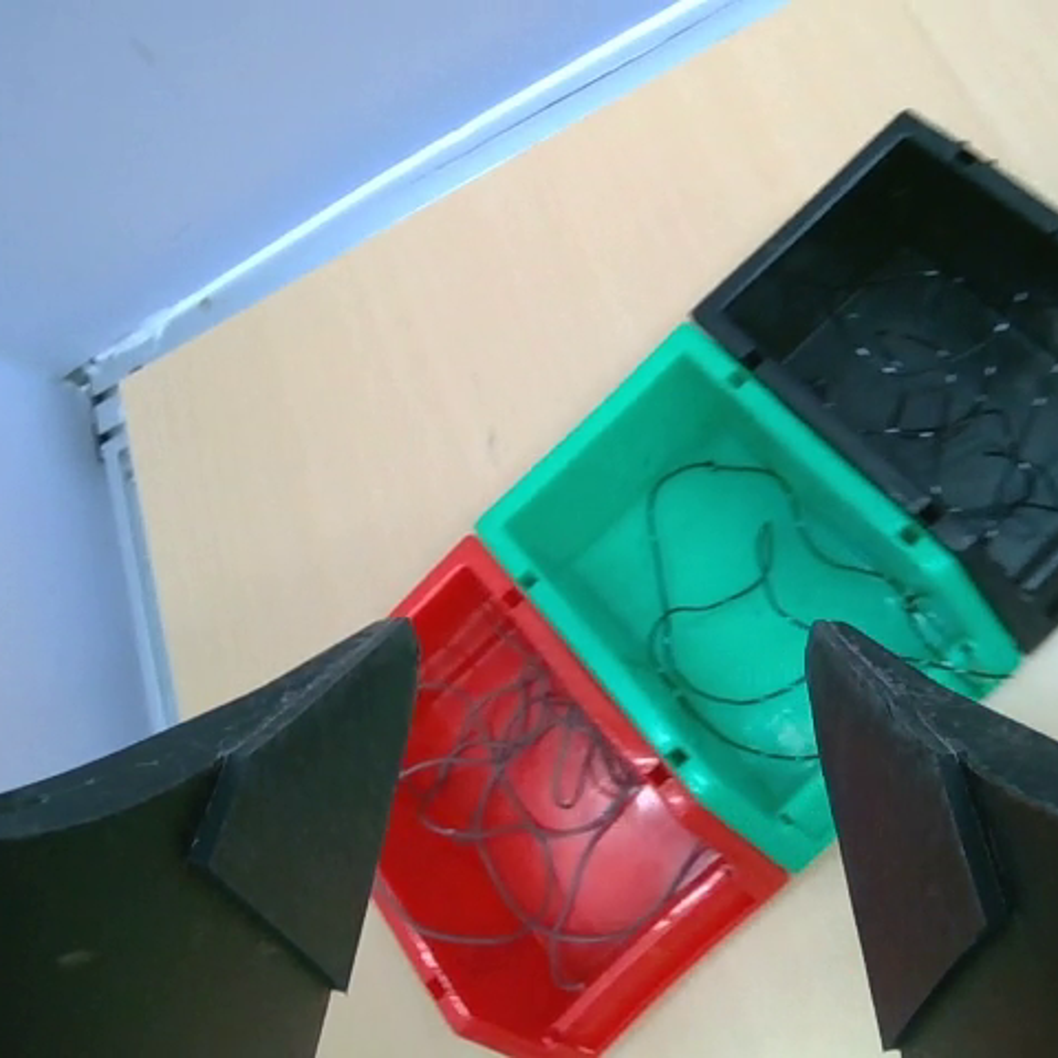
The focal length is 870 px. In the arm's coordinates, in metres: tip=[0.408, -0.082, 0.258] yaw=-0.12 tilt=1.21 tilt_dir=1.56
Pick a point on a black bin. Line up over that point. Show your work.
Black bin: pixel (816, 263)
Spot straight below the gripper: (793, 741)
Offset right in the picture ~ 0.029 m
Offset up in the picture ~ 0.190 m
Picture right, in the arm's axes = (cos(yaw), sin(yaw)) = (cos(-0.12), sin(-0.12)) = (0.993, -0.120)
Picture up, in the arm's axes = (-sin(yaw), cos(yaw)) = (0.120, 0.993)
Move = offset right * picture right + offset up * picture up = 0.029 * (0.993, -0.120) + 0.190 * (0.120, 0.993) = (0.052, 0.185) m
New position = tip + move = (0.408, -0.082) + (0.052, 0.185) = (0.460, 0.103) m
Length of the move = sqrt(0.052**2 + 0.185**2) = 0.192 m
Already lined up (within 0.02 m)? 0.192 >= 0.02, so no
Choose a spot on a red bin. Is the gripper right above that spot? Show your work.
Red bin: pixel (483, 640)
Spot straight below the gripper: (793, 741)
Offset right in the picture ~ -0.137 m
Offset up in the picture ~ 0.048 m
Picture right, in the arm's axes = (cos(yaw), sin(yaw)) = (cos(-0.12), sin(-0.12)) = (0.993, -0.120)
Picture up, in the arm's axes = (-sin(yaw), cos(yaw)) = (0.120, 0.993)
Move = offset right * picture right + offset up * picture up = -0.137 * (0.993, -0.120) + 0.048 * (0.120, 0.993) = (-0.130, 0.064) m
New position = tip + move = (0.408, -0.082) + (-0.130, 0.064) = (0.278, -0.018) m
Length of the move = sqrt((-0.130)**2 + 0.064**2) = 0.145 m
Lined up (within 0.02 m)? 0.145 >= 0.02, so no
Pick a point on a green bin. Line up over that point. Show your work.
Green bin: pixel (591, 477)
Spot straight below the gripper: (793, 741)
Offset right in the picture ~ -0.070 m
Offset up in the picture ~ 0.106 m
Picture right, in the arm's axes = (cos(yaw), sin(yaw)) = (cos(-0.12), sin(-0.12)) = (0.993, -0.120)
Picture up, in the arm's axes = (-sin(yaw), cos(yaw)) = (0.120, 0.993)
Move = offset right * picture right + offset up * picture up = -0.070 * (0.993, -0.120) + 0.106 * (0.120, 0.993) = (-0.057, 0.114) m
New position = tip + move = (0.408, -0.082) + (-0.057, 0.114) = (0.351, 0.032) m
Length of the move = sqrt((-0.057)**2 + 0.114**2) = 0.127 m
Already lined up (within 0.02 m)? 0.127 >= 0.02, so no
